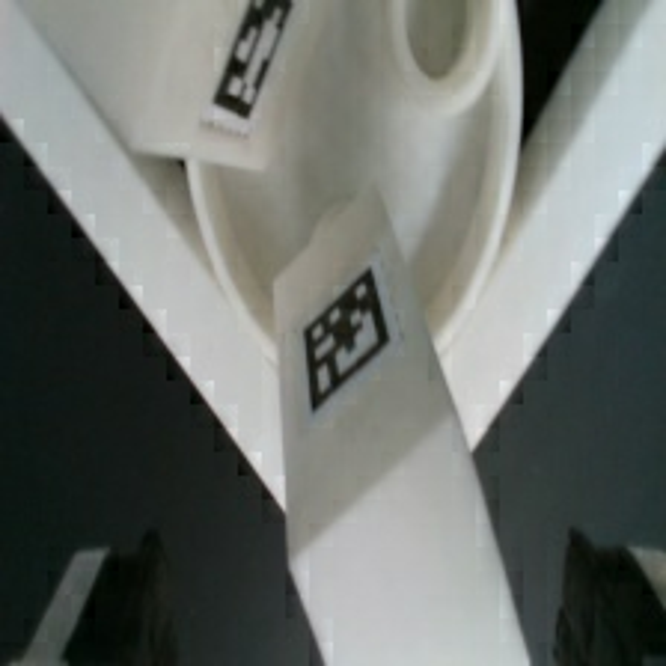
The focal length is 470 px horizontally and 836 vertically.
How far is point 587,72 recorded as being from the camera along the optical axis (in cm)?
14.8

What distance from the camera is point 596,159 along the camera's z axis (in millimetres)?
141

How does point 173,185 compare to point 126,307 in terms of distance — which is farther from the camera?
point 126,307

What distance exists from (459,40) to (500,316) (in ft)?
0.176

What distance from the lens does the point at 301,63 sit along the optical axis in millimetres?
133

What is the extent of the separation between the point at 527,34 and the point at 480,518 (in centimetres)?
11.2

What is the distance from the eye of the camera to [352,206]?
13.7 centimetres

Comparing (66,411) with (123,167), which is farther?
(66,411)

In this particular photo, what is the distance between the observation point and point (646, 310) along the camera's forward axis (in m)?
0.179

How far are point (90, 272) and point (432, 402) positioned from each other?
0.147 meters

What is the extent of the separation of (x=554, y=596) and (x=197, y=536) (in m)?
0.153

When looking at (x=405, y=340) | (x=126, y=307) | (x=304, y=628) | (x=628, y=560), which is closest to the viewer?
(x=628, y=560)

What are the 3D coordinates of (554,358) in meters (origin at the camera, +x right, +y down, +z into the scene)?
(0.084, 0.007, 0.183)

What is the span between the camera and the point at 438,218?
16.5 cm

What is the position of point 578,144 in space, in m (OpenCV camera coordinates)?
(0.072, -0.031, 0.140)

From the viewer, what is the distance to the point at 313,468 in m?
0.096

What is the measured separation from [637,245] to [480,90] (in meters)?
0.078

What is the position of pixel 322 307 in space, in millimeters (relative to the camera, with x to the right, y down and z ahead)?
(-4, -3, 121)

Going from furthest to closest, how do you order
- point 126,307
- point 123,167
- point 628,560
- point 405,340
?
point 126,307 > point 123,167 > point 405,340 > point 628,560

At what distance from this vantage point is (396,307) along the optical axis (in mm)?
107

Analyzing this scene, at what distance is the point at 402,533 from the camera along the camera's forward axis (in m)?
0.088

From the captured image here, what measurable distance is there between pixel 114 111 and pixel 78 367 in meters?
0.129

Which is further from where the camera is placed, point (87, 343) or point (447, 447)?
point (87, 343)
